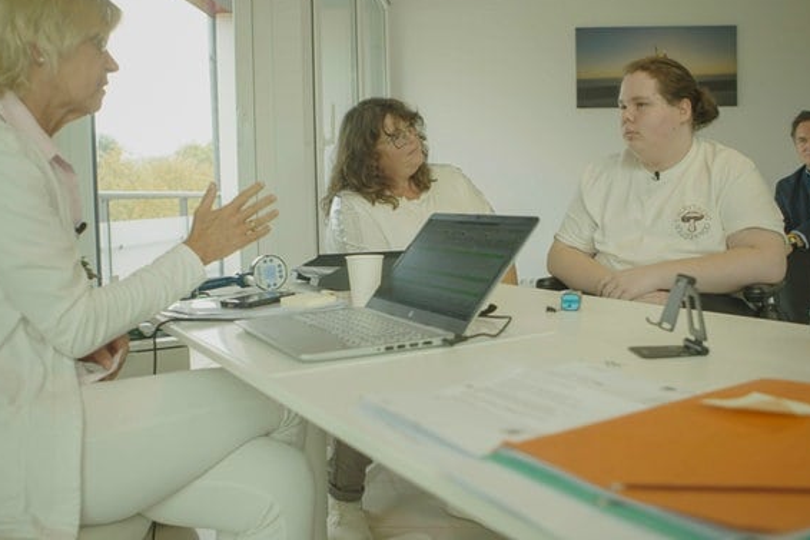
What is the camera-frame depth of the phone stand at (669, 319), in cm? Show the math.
Edges: (678, 274), (678, 358)
Actual size across the line of sight ≈ 11.7 cm
Size in the image = 358 - 274 = 84 px
Focal length ≈ 680 px
Depth = focal length * actual size / size in the image = 680 * 11.7 / 84 = 94.7 cm
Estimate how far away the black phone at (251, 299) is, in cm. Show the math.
Edges: (221, 307), (292, 292)
Actual size across the line of sight ≈ 15.4 cm
Size in the image = sqrt((292 - 221)^2 + (307 - 292)^2) = 73 px
Depth = focal length * actual size / size in the image = 680 * 15.4 / 73 = 143.5 cm
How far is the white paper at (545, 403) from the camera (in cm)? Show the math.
Edges: (368, 405), (684, 393)
Actual size across the line of sight ≈ 30.2 cm
Size in the image = sqrt((684 - 368)^2 + (405 - 393)^2) = 316 px
Depth = focal length * actual size / size in the image = 680 * 30.2 / 316 = 65.0 cm
